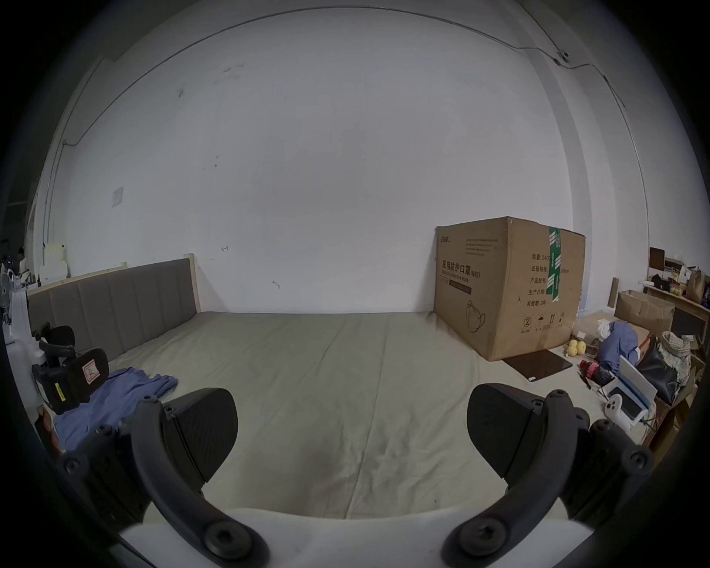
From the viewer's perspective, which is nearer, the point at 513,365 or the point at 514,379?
the point at 514,379

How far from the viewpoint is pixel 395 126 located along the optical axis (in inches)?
38.45

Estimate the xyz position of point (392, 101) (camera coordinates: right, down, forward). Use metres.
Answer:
(0.222, -1.097, 0.936)

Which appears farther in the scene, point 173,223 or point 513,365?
point 173,223

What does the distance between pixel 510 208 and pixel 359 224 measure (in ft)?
3.290

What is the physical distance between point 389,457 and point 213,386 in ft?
1.661

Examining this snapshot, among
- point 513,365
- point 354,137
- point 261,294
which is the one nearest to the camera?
point 513,365

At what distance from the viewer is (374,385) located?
21.47 inches

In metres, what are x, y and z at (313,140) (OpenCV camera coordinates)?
(-0.235, -0.814, 0.997)

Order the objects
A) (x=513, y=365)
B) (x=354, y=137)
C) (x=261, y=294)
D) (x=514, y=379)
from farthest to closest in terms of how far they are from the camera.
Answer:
(x=261, y=294), (x=354, y=137), (x=513, y=365), (x=514, y=379)

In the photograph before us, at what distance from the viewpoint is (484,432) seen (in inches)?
2.45

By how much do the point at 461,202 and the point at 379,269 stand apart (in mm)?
632

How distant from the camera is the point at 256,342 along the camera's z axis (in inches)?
30.81

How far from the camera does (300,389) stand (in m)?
0.520

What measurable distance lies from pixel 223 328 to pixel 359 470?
36.41 inches

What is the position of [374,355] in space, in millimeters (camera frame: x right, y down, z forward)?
(67, 249, 711)

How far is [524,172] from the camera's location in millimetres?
1014

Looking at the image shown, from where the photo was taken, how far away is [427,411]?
430 millimetres

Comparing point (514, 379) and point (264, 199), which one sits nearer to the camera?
point (514, 379)

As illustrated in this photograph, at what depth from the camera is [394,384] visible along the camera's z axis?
1.799 ft

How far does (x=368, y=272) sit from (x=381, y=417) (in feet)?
2.721

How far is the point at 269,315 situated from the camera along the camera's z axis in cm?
110.9

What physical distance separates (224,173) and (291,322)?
100.2 centimetres
